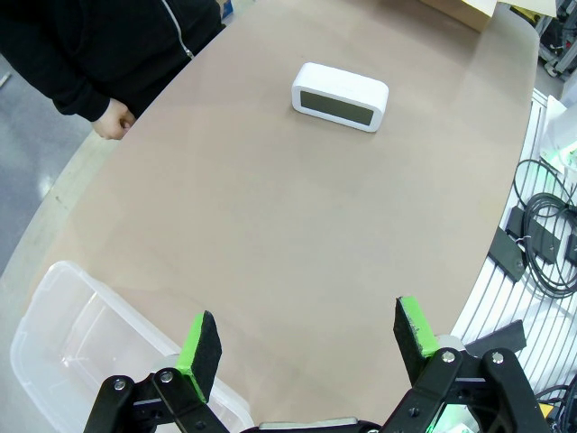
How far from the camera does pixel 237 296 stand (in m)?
0.426

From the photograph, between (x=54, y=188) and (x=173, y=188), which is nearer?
(x=173, y=188)

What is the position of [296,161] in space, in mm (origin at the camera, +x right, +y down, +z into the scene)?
(11, -88, 474)

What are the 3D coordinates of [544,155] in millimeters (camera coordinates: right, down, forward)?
(619, -158, 607)

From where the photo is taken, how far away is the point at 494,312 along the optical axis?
21.03 inches

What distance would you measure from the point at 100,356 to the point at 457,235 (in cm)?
56.3

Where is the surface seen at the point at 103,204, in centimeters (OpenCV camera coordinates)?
(-30.1, -2.7, 47.2)

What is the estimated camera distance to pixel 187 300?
42.7 centimetres

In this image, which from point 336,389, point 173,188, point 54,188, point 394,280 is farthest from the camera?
point 54,188

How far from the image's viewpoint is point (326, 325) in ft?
1.347

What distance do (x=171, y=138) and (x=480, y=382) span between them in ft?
1.699

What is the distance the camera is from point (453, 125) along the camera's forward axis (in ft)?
1.572

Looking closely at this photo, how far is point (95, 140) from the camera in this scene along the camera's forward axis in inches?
60.49

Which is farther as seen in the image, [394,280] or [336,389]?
[394,280]

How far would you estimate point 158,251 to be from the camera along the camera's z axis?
1.467 ft

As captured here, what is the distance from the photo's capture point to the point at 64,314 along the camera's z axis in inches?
15.08

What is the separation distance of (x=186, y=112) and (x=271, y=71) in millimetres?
161

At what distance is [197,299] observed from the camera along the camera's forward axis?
0.427m

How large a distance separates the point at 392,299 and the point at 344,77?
1.031ft

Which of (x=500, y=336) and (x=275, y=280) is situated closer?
(x=275, y=280)

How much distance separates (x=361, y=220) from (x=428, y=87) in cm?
27.9

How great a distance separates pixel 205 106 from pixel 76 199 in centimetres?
134.1

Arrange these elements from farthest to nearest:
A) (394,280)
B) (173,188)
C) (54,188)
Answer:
(54,188)
(173,188)
(394,280)
